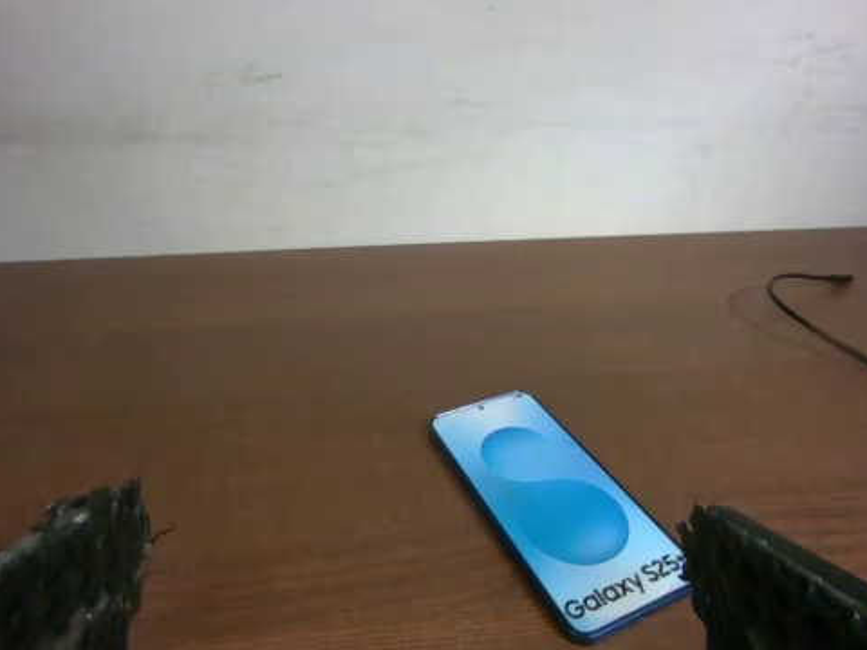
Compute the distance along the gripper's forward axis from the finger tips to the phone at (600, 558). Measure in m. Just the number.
0.133
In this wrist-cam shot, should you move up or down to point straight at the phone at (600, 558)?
down
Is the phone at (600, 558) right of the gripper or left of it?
right
